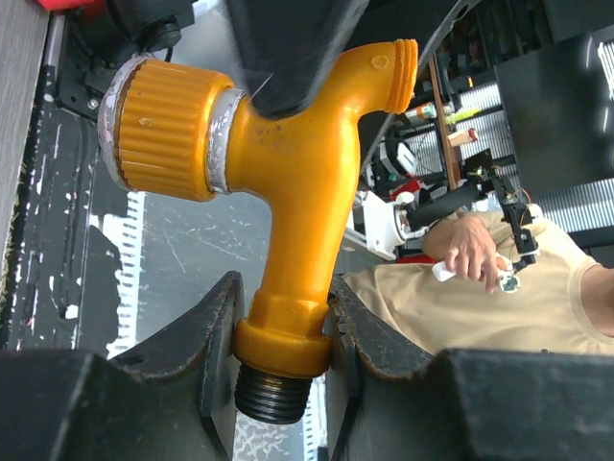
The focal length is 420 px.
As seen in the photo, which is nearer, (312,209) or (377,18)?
(312,209)

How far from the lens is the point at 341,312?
10.5 centimetres

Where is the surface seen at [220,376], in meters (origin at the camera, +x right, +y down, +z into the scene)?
(-0.019, 0.031, 0.089)

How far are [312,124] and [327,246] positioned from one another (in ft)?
0.103

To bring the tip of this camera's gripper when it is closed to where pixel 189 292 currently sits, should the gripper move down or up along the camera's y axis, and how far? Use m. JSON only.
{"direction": "down", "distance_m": 0.059}

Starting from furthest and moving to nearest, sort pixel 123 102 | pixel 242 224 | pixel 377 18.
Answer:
pixel 242 224, pixel 377 18, pixel 123 102

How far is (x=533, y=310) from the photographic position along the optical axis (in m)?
0.902

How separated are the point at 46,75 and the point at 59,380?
0.478m

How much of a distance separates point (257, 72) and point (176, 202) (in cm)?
46.9

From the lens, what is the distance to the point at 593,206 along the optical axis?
321.1 cm

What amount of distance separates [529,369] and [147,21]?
17.64 inches

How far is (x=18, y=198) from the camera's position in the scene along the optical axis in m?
0.368

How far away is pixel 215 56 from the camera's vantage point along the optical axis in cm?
67.2

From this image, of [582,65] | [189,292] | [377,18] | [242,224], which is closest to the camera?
[377,18]

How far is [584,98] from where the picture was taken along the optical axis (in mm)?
3270

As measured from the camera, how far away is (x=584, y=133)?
10.554ft

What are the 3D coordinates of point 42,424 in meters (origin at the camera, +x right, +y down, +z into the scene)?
(-0.021, 0.015, 0.031)

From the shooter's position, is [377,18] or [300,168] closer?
[300,168]

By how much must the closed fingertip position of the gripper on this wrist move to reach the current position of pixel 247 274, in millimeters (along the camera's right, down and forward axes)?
(-81, 47, 477)

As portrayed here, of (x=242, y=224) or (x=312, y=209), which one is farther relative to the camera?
(x=242, y=224)

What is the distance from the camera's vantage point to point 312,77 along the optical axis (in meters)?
0.086

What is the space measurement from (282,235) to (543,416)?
0.263ft

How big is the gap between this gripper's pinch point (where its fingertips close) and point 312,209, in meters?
0.051

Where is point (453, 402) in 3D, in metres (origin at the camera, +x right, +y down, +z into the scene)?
(0.013, 0.015, 0.036)

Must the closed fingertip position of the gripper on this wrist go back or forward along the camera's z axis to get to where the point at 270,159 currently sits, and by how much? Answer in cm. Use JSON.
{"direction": "back", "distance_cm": 4.3}

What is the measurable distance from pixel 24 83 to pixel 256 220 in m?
0.372

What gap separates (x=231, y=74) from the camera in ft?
2.318
